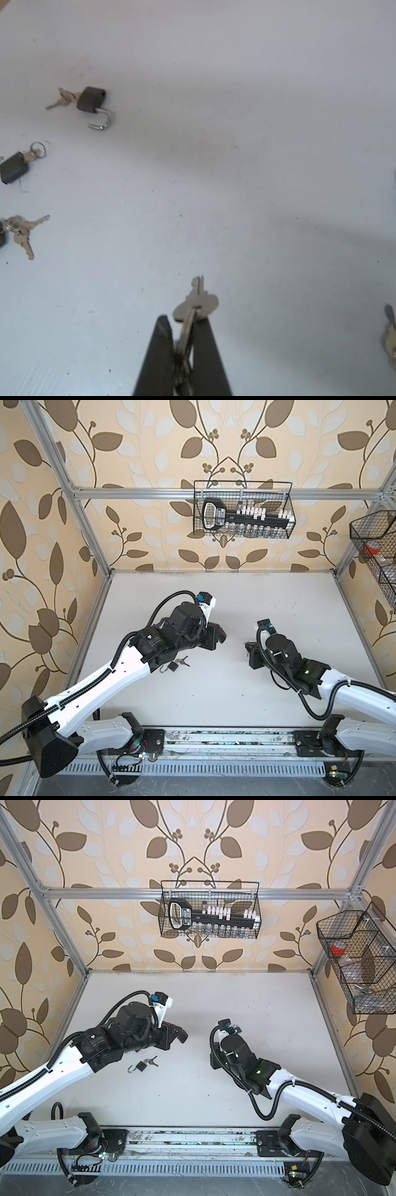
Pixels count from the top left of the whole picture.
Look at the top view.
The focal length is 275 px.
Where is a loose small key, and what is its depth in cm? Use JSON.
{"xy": [395, 343], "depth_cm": 17.9}
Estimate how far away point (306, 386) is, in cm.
18.2
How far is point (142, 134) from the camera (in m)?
0.319
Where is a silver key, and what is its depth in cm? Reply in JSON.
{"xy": [195, 301], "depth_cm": 9.6}
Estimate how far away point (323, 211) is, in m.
0.228
